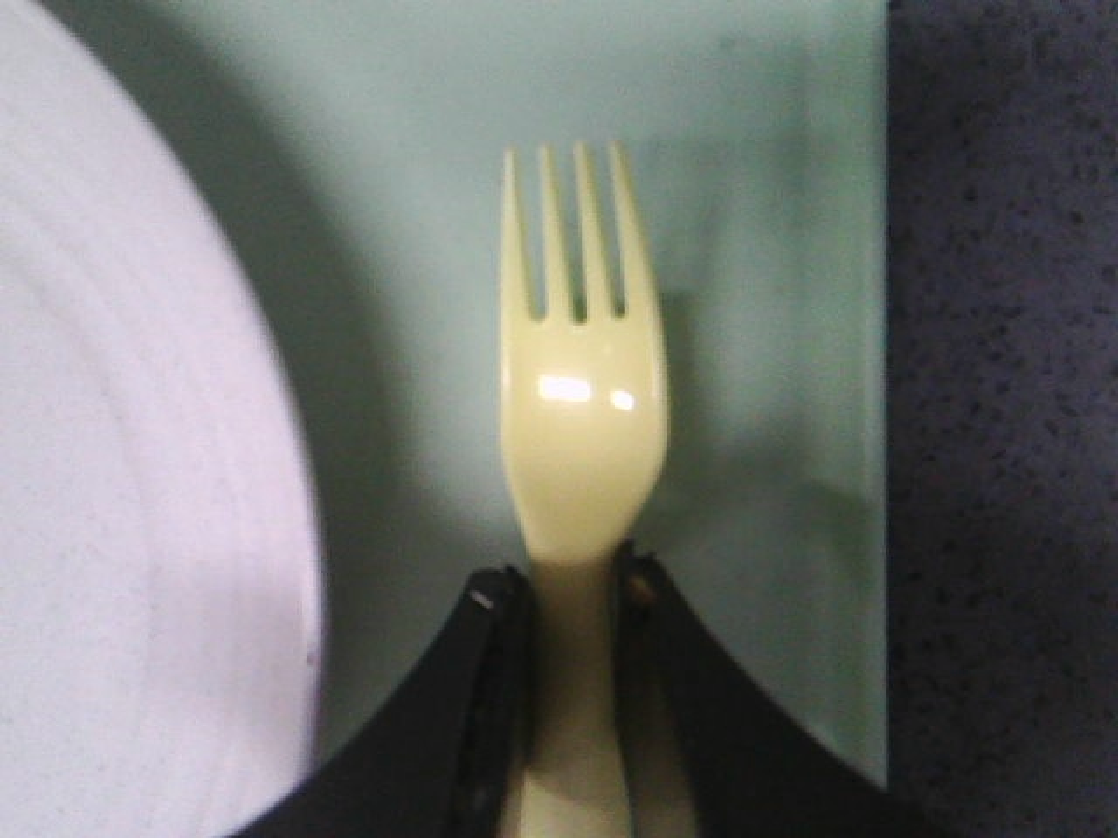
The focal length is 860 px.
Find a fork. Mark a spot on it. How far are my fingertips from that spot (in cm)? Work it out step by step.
Where the fingertips would meet: pixel (575, 634), depth ≈ 11.7 cm
Fork: pixel (584, 379), depth ≈ 11.5 cm
Ahead = object depth - fingertip depth = 11.5 - 11.7 = -0.2 cm
Right of the fingertips ≈ 0.1 cm
Down from the fingertips ≈ -3.4 cm
Distance = sqrt(ahead^2 + right^2 + down^2) = sqrt((-0.2)^2 + 0.1^2 + (-3.4)^2) = 3.4 cm
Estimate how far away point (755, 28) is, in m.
0.139
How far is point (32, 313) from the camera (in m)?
0.145
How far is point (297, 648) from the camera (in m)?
0.123
